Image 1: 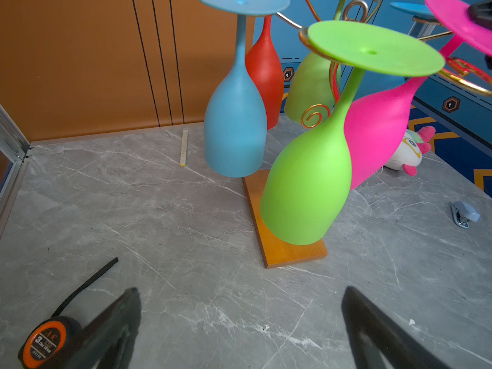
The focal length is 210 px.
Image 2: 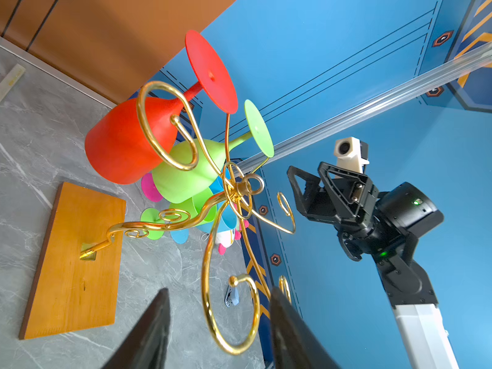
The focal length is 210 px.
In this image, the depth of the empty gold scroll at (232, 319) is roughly 0.654 metres.
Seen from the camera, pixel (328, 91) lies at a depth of 0.723 metres.
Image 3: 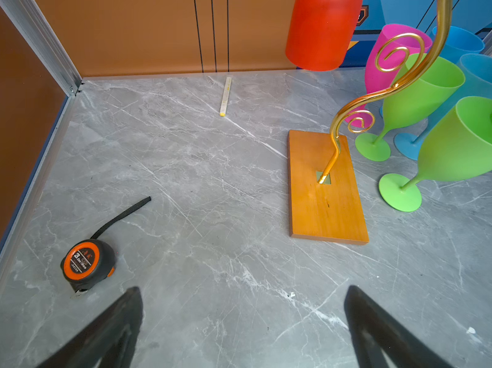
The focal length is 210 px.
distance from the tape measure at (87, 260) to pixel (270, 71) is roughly 0.559 metres
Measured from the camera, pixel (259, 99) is 0.508 metres away.
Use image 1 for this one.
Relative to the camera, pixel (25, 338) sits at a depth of 0.282 metres.
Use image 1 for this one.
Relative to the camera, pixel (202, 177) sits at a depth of 0.495 metres.
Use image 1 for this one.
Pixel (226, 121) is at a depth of 0.224 metres.
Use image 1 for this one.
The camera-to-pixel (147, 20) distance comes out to 0.442 metres.
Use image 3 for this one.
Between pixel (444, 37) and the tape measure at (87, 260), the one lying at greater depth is the tape measure at (87, 260).
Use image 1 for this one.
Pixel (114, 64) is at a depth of 0.476 metres.
